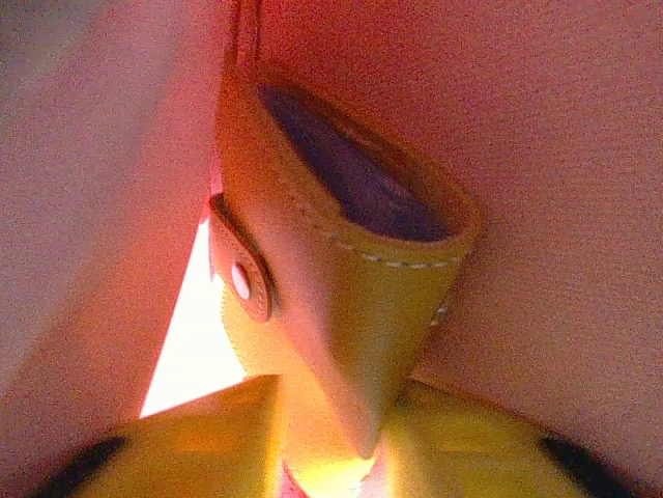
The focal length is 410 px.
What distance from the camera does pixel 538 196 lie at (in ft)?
0.200

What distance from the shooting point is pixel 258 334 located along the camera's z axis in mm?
113

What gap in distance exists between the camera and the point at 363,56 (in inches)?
3.18

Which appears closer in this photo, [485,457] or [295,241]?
[485,457]

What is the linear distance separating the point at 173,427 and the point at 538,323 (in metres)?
0.063

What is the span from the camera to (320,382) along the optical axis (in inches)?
3.62

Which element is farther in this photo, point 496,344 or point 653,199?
point 496,344

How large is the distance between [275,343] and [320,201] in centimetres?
4.7

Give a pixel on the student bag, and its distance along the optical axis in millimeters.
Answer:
[559,156], 57 millimeters

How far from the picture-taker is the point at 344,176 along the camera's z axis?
0.270 ft

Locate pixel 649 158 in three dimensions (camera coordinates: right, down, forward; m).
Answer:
(0.039, -0.011, 0.049)

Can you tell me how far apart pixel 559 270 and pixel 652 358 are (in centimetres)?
1.6

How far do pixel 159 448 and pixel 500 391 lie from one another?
0.060 m

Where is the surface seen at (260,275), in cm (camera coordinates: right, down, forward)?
(-1.6, 0.6, 9.6)

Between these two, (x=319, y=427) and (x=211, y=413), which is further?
(x=319, y=427)

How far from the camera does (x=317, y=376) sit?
3.63 inches

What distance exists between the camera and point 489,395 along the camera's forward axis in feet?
0.255

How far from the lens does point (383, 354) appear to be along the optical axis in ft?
0.257
